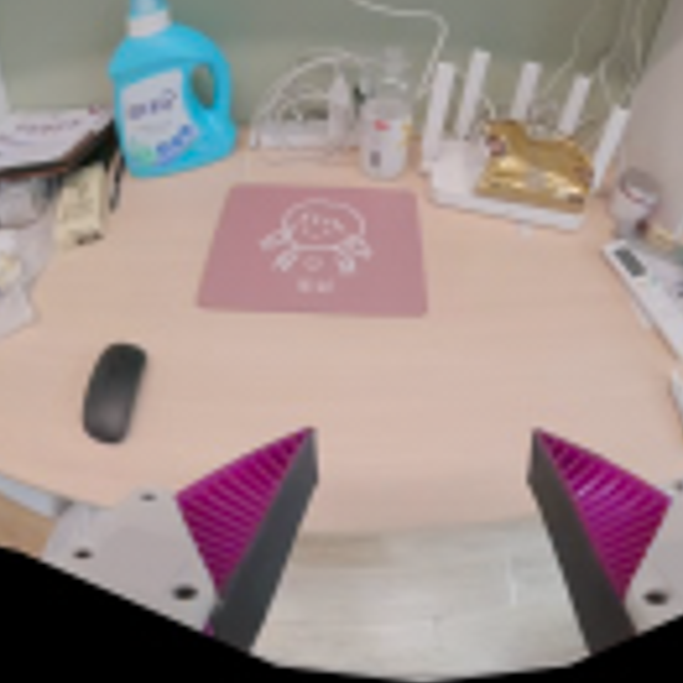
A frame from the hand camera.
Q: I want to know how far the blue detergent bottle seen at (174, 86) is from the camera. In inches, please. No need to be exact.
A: roughly 20 inches
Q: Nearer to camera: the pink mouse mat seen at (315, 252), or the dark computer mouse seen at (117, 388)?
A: the dark computer mouse
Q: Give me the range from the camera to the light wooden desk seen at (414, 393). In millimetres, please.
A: roughly 446 millimetres
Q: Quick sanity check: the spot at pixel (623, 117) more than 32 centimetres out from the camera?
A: yep
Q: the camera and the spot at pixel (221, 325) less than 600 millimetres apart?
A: yep
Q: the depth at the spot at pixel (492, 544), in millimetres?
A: roughly 1043 millimetres
